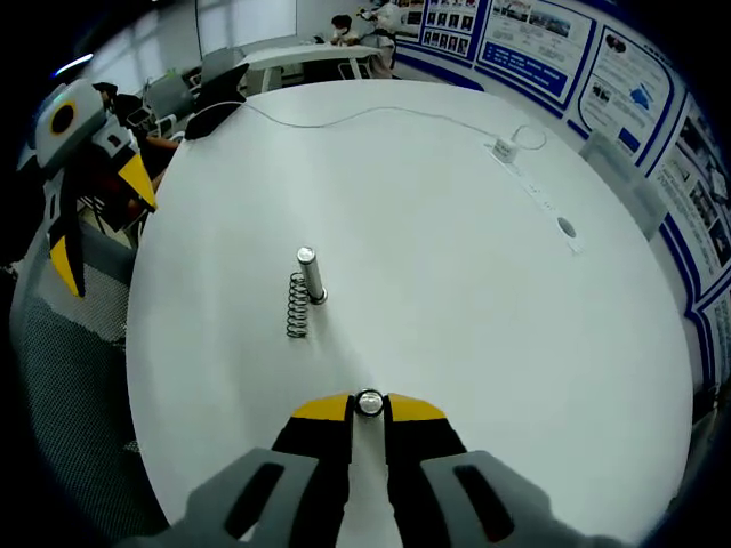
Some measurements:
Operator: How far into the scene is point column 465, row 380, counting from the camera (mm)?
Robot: ~166 mm
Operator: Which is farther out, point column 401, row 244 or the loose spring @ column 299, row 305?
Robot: point column 401, row 244
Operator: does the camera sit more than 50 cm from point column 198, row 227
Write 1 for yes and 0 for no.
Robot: 0
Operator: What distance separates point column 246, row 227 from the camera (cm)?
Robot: ~22 cm
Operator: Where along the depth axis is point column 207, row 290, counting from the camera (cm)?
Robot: ~19 cm
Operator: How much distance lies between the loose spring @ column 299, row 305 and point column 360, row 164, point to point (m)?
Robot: ~0.20 m
